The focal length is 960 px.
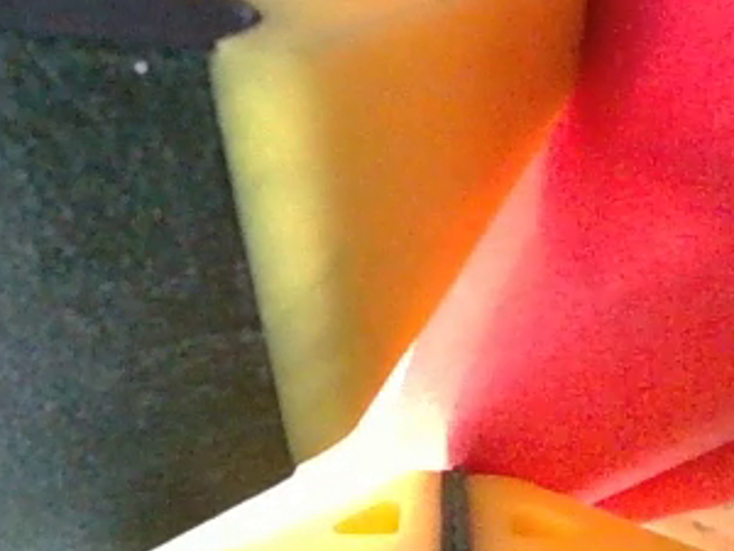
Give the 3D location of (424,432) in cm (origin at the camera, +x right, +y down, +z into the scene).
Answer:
(0.6, 1.7, 10.8)

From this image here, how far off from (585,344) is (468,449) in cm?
2.3

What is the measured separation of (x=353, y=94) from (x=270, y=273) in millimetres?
11

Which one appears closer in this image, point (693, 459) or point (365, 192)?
point (365, 192)

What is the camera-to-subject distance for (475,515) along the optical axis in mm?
81

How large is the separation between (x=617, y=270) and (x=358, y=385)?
0.023 metres

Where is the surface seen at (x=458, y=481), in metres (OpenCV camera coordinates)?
(0.008, 0.018, 0.088)

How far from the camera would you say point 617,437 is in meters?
0.080

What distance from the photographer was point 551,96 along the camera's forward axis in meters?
0.070

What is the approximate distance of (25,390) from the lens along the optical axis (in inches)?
2.12

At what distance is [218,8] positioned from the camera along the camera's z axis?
0.146ft

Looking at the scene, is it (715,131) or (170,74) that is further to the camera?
(715,131)

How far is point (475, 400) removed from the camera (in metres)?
0.092

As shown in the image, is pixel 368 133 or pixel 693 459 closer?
pixel 368 133

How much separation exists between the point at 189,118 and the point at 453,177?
0.072ft

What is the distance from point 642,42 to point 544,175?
15 mm

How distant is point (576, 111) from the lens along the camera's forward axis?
72 millimetres

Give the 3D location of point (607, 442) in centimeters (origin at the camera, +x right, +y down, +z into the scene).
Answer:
(2.0, 1.4, 8.1)

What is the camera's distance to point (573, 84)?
0.072m

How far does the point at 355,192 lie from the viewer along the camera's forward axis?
0.052m
